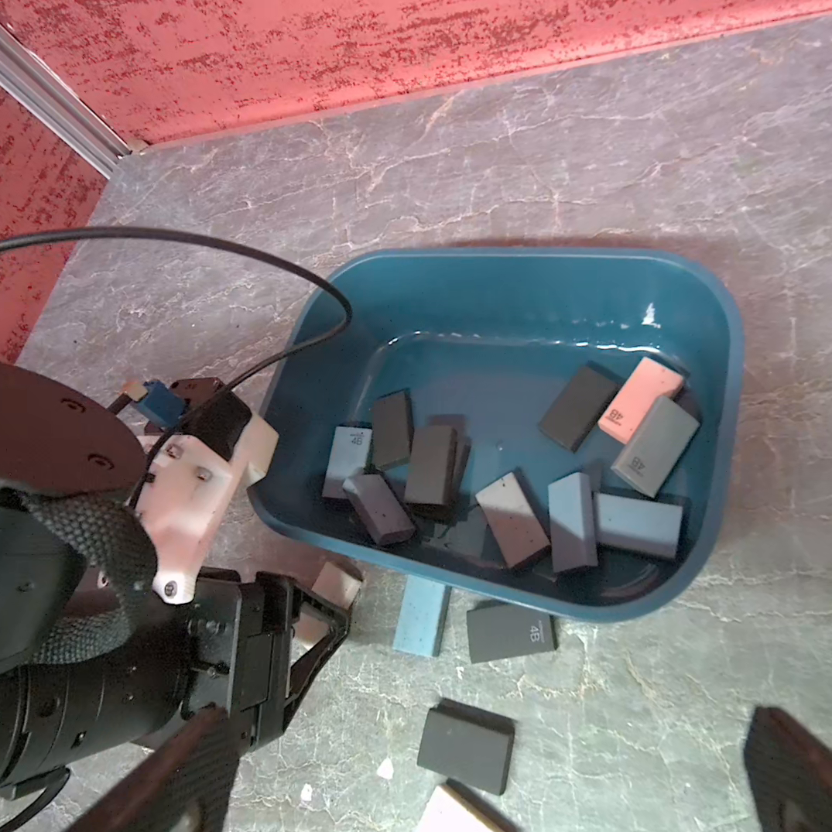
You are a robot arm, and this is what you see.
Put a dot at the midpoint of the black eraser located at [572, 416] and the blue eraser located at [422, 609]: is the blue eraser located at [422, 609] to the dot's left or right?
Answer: left
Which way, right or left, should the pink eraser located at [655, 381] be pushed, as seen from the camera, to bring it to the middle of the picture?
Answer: left
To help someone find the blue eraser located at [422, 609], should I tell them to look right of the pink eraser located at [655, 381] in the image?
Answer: no
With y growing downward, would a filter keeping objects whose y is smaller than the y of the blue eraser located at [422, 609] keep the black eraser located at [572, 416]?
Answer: yes
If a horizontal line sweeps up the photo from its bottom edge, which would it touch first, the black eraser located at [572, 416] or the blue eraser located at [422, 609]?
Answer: the blue eraser
